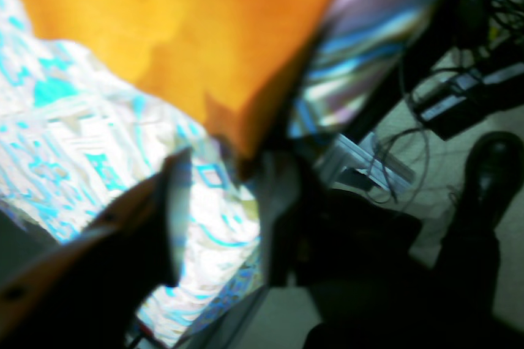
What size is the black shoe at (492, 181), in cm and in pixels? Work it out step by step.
True size: about 21.9 cm
Edges: (482, 229), (504, 132)
Size in pixels = sqrt((504 - 482)^2 + (229 - 132)^2) = 99 px
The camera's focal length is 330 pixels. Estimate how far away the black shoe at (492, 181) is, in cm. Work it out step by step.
Depth = focal length * true size / size in pixels = 330 * 21.9 / 99 = 73.0 cm
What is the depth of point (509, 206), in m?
0.830
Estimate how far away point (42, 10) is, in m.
0.135
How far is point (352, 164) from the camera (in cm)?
92.8
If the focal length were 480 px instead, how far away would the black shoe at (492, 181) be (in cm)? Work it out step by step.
Depth = focal length * true size / size in pixels = 480 * 21.9 / 99 = 106.2 cm
